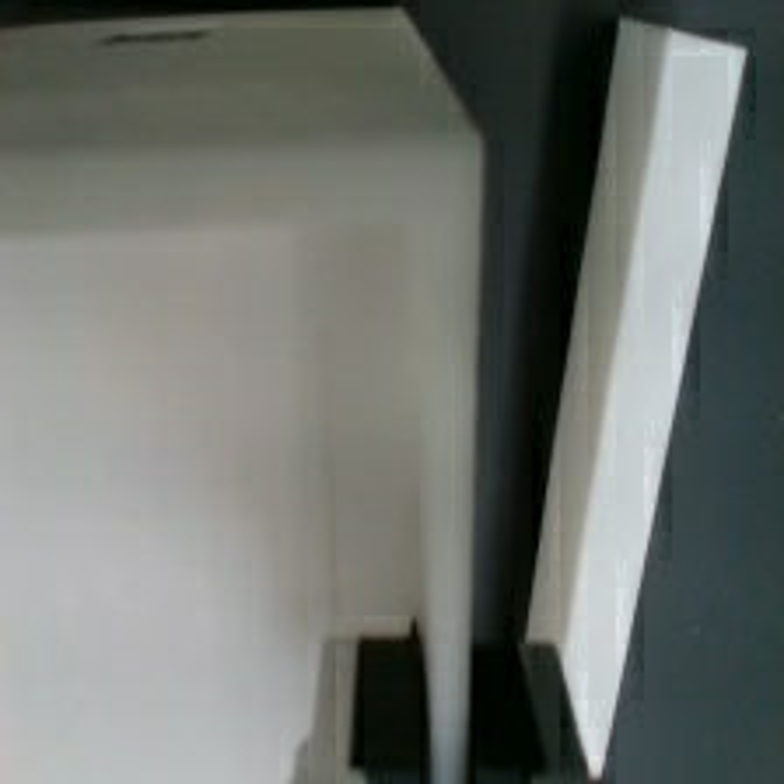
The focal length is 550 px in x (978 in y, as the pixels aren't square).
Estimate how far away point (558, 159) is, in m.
0.172
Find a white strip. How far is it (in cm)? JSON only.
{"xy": [673, 96], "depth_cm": 14.0}
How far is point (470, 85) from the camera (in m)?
0.166
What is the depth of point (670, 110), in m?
0.141
